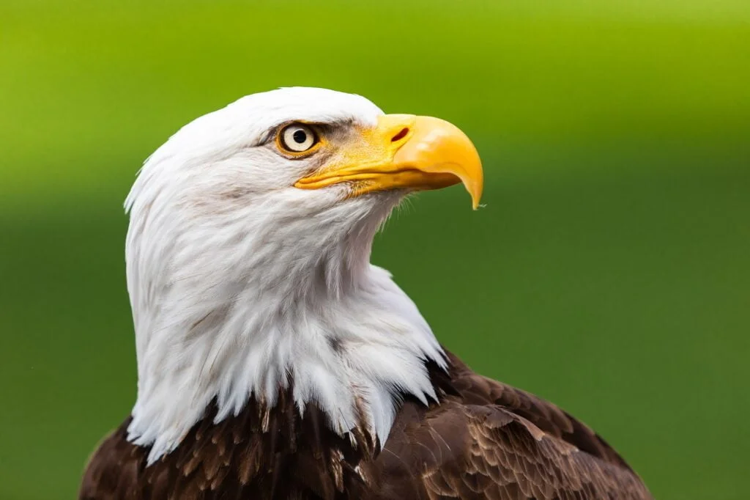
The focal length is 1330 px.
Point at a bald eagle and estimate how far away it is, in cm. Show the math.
Pixel: (313, 326)
Opposite edges: (147, 160), (485, 498)
Apparent size = sqrt((485 - 147)^2 + (498 - 160)^2) = 478 px
Actual size: about 18.5 cm
Distance from the camera = focal length * actual size / apparent size = 1330 * 18.5 / 478 = 51.5 cm
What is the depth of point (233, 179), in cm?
49.3
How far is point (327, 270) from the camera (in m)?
0.509
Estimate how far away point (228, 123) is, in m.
0.497
